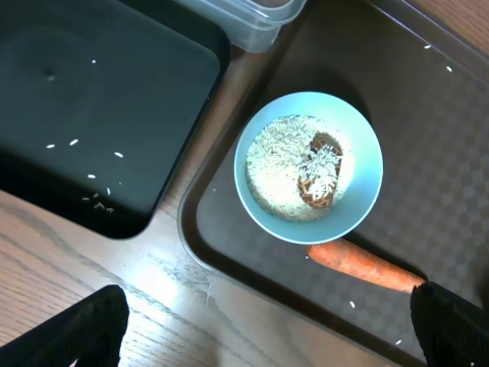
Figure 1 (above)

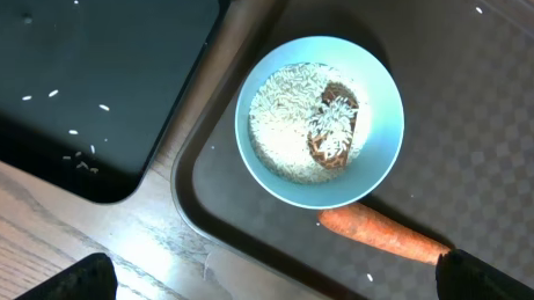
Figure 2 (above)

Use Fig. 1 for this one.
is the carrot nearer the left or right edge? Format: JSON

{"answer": "right"}

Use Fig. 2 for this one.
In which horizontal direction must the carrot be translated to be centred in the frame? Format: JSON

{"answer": "left"}

